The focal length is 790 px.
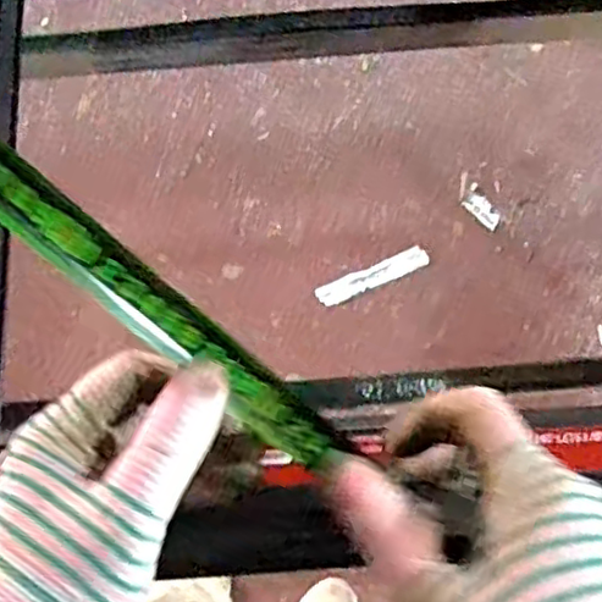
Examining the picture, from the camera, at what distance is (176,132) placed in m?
1.702

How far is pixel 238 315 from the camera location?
1.564m

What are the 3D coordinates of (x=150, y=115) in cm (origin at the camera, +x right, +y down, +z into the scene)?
(-32.9, -40.6, 170.6)

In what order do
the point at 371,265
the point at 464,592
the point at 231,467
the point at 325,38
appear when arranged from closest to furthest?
the point at 464,592 < the point at 231,467 < the point at 325,38 < the point at 371,265

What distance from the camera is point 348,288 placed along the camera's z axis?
1.566 meters

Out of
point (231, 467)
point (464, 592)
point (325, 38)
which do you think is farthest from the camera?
point (325, 38)

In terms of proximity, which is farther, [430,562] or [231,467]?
[231,467]

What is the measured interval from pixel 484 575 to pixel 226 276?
1.346m

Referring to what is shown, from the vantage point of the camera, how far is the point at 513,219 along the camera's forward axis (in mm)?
1612

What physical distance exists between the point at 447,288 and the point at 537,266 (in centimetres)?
18.7

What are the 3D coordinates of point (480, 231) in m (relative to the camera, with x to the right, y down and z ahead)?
(0.368, -0.143, 1.616)

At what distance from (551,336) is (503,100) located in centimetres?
52.5

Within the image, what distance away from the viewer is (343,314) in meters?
1.560

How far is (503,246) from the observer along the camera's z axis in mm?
1596

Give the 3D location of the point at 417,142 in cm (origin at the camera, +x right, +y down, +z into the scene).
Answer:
(24.7, -33.8, 166.9)

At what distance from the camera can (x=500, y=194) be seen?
163.1 centimetres

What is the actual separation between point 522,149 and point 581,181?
0.139 metres

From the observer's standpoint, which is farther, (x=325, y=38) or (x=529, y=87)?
(x=529, y=87)

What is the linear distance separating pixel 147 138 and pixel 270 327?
51.0 cm

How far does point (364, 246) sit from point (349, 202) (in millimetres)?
108

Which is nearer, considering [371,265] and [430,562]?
[430,562]

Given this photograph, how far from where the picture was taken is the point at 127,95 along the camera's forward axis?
1708 millimetres

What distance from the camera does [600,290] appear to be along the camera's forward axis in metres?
1.574
